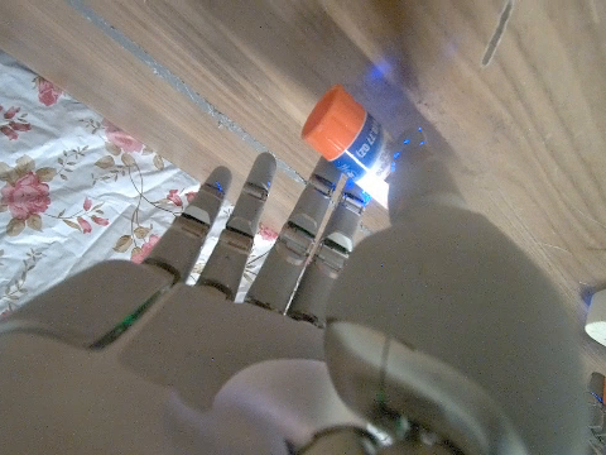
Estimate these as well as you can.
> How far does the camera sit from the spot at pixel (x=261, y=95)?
19.6 centimeters
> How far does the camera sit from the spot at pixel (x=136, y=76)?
24.7 centimeters
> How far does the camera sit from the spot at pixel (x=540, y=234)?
20.0 centimeters
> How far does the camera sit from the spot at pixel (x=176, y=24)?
17.0 centimeters
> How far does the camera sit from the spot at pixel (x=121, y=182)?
42.2 centimeters
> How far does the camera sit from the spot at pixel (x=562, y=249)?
20.5 centimeters
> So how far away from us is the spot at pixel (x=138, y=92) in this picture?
27.7 centimeters
